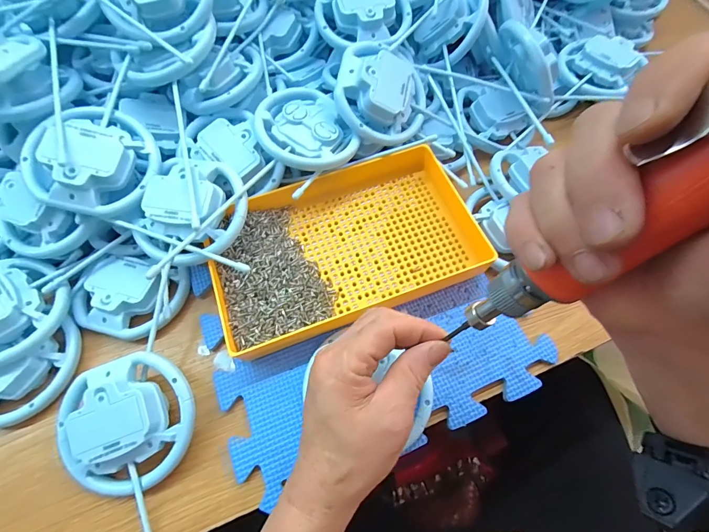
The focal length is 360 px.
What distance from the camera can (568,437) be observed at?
468 millimetres

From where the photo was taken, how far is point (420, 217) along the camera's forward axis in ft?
1.222

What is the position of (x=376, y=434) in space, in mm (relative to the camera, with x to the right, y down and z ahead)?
(11, 88, 189)

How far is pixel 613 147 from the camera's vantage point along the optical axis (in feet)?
0.368

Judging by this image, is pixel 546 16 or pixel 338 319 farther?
pixel 546 16

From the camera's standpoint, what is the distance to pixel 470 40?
1.330 ft

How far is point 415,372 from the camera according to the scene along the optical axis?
0.675 feet

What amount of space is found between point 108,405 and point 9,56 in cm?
29.6

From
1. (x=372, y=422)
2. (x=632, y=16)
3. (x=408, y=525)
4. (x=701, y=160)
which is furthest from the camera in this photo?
(x=632, y=16)

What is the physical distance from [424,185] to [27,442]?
42.2 cm

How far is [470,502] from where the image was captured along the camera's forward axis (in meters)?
0.447

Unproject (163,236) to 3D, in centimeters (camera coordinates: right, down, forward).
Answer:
(-16.4, -2.5, 30.7)

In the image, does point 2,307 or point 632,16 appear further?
point 632,16

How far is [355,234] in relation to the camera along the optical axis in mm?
362

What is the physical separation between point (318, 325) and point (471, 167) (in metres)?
0.237

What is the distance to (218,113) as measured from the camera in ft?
1.210

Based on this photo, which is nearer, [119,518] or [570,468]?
[119,518]

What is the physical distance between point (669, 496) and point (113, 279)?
16.43 inches

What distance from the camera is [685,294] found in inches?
4.98

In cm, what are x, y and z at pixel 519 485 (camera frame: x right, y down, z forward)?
(22.6, 30.1, 49.2)

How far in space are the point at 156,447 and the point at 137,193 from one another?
208 millimetres

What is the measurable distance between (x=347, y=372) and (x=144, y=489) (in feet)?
0.667

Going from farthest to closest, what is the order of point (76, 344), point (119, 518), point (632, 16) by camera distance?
1. point (632, 16)
2. point (76, 344)
3. point (119, 518)
